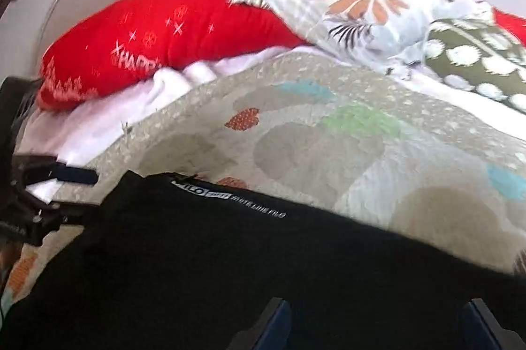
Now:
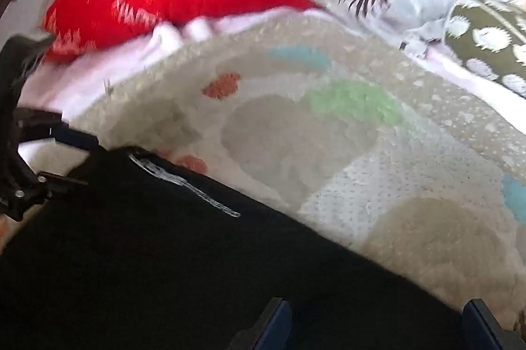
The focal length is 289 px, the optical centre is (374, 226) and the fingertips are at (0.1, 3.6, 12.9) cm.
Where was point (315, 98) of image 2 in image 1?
[328, 122]
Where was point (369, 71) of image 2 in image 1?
[365, 97]
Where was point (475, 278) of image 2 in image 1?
[477, 239]
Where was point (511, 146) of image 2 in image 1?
[492, 143]
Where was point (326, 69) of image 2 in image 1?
[329, 98]
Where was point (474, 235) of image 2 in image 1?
[472, 209]
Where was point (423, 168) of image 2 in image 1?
[424, 167]
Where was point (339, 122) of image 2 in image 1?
[351, 139]
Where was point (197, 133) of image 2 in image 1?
[230, 159]
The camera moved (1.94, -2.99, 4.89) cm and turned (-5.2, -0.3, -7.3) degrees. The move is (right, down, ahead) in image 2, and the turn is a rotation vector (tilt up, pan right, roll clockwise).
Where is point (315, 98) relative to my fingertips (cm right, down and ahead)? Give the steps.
In image 1: (328, 122)
Lens distortion: too large to triangulate
Depth by eye ≈ 23.3 cm
Right of the camera ≈ -5.2 cm
Down from the camera ≈ -11.3 cm
From the fingertips = (right, down, depth) - fingertips = (-5.2, -11.3, 23.3) - (0.1, 3.6, 12.9) = (-5.3, -14.9, 10.4) cm
Would closing now pinch that exact spot? no
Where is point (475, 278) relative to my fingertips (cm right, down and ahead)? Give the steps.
In image 1: (477, 239)
Lens distortion: small
Corrected for the turn = (477, 239) rotated by (5.2, 0.3, 7.3) degrees = (478, 226)
Parallax in y = 226 - 278 = -52 px
Pixels from centre = 226 - 226 = 0 px
Depth = (focal length × move down - pixels from centre × move ahead) / parallax = (289 × (-2.99) - 0 × 4.89) / (-52) = (-864.11 - 0) / (-52) = -864.11 / (-52) = 16.6 cm
Right of the camera ≈ 6.1 cm
Down from the camera ≈ 3.1 cm
From the fingertips = (right, down, depth) - fingertips = (6.1, 3.1, 16.6) - (0.1, 3.6, 12.9) = (6.0, -0.5, 3.7) cm
Would closing now pinch that exact spot? no
